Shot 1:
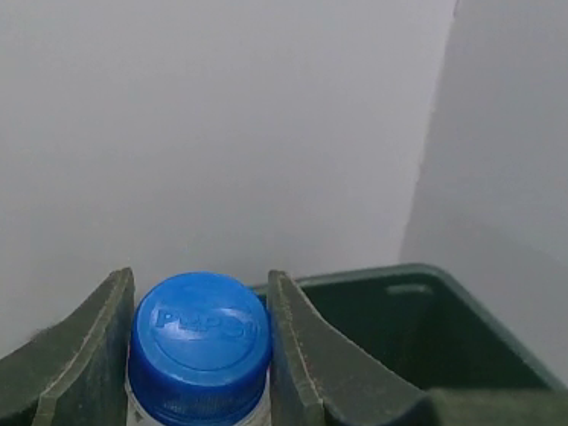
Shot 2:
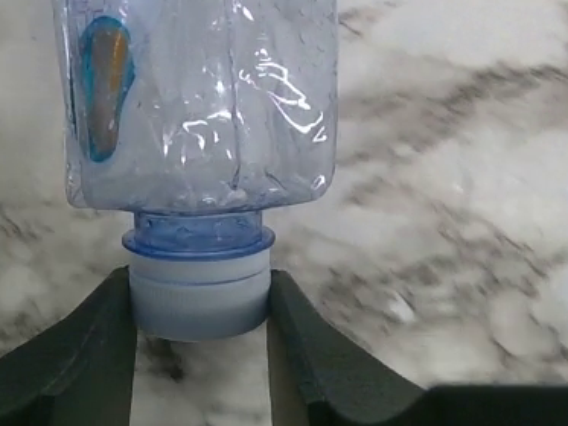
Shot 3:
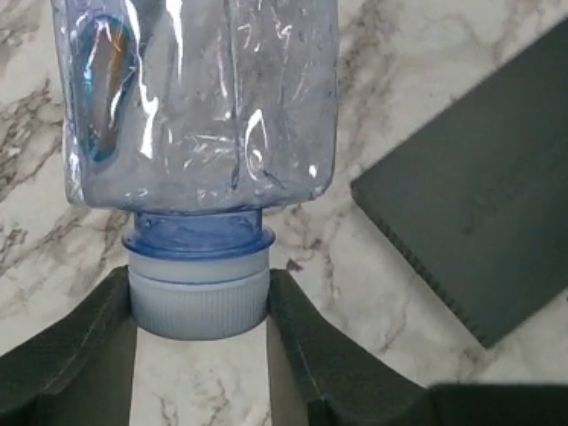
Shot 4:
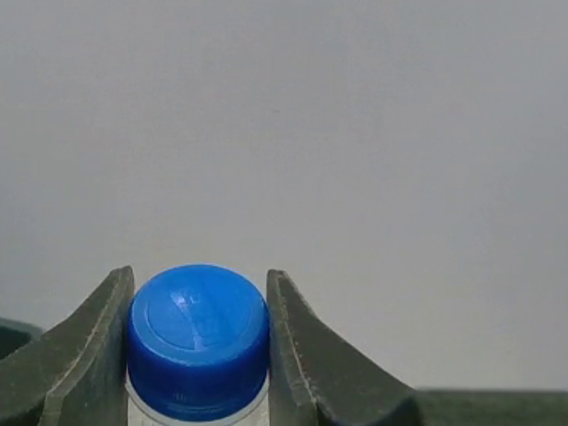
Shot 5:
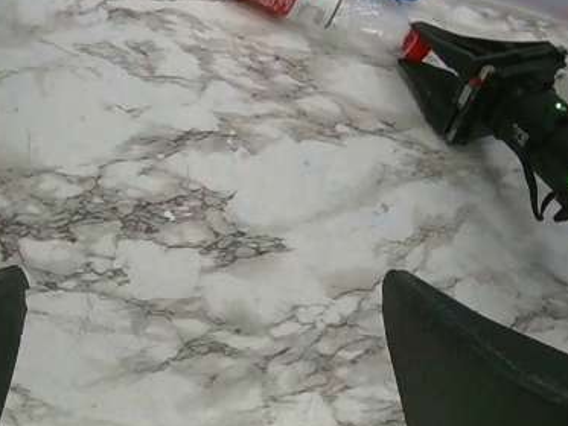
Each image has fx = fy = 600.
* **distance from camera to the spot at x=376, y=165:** 51.7 cm
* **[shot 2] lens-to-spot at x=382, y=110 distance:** 17.7 cm
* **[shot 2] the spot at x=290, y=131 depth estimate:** 11.8 cm
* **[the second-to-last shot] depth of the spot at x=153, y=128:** 63.1 cm
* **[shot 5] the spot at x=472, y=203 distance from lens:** 54.7 cm
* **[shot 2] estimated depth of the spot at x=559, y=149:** 18.6 cm
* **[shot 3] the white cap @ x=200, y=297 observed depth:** 11.7 cm
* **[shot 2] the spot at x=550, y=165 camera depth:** 18.5 cm
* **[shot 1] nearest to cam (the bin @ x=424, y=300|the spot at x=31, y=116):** The spot at x=31, y=116
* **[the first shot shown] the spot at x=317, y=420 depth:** 6.6 cm
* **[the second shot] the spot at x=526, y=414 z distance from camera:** 3.5 cm
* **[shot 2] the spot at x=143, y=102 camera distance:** 10.7 cm
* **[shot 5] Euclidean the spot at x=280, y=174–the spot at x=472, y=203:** 19.0 cm
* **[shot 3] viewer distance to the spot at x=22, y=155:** 36.6 cm
